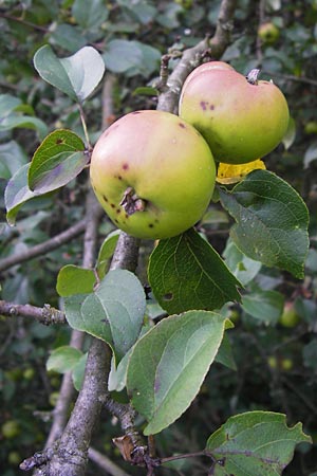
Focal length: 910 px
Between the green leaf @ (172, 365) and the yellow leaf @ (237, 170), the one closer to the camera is the green leaf.
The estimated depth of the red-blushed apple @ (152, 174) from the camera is 411 millimeters.
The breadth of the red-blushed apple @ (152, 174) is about 60 millimeters.
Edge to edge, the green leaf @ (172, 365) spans 36 millimeters.
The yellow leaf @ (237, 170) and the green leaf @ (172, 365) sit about 136 millimeters from each other.
